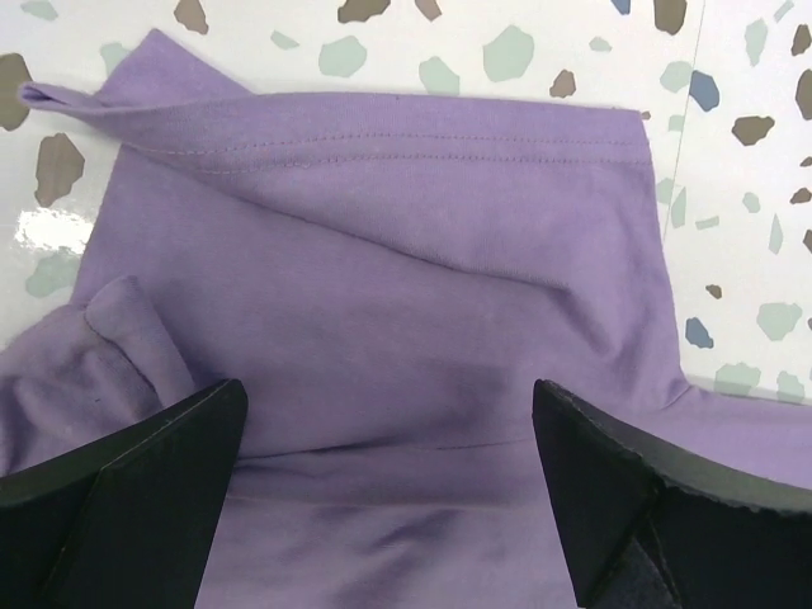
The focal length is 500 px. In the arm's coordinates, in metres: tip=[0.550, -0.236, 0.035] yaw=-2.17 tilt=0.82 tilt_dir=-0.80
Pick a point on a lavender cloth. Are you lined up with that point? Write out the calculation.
Lavender cloth: at (390, 260)
Where the gripper would land if lowered straight down: (379, 381)
Offset right in the picture: about 0.004 m
Offset up in the picture: about 0.039 m
Picture right, in the arm's axes = (cos(yaw), sin(yaw)) = (cos(-2.17), sin(-2.17)) = (-0.564, -0.826)
Picture up, in the arm's axes = (-sin(yaw), cos(yaw)) = (0.826, -0.564)
Move = offset right * picture right + offset up * picture up = 0.004 * (-0.564, -0.826) + 0.039 * (0.826, -0.564) = (0.030, -0.025) m
New position = tip + move = (0.550, -0.236) + (0.030, -0.025) = (0.580, -0.261) m
Distance to move = sqrt(0.030^2 + (-0.025)^2) = 0.039 m
Lined up (within 0.02 m)? 0.039 >= 0.02, so no
